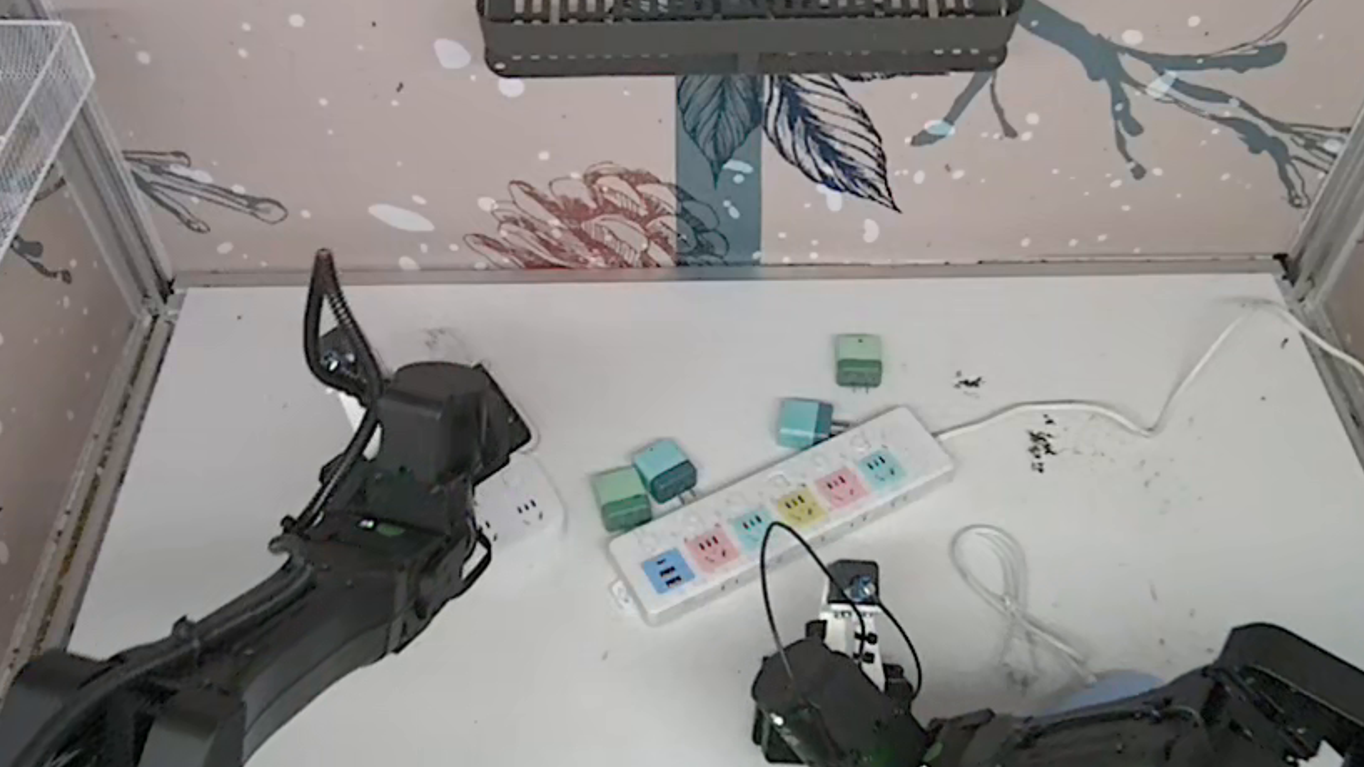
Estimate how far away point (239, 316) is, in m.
1.210
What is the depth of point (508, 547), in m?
1.020
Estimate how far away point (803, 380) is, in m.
1.135
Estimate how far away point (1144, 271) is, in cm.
126.8
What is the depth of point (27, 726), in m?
0.477
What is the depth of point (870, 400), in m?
1.120
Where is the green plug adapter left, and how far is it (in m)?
(621, 502), 1.044 m
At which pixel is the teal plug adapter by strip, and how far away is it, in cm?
(800, 423), 109.0 cm
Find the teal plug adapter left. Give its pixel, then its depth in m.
(668, 475), 1.053 m
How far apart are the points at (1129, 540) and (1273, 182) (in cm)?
42.9
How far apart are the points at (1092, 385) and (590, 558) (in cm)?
49.8
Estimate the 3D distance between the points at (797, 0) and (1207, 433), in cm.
54.0
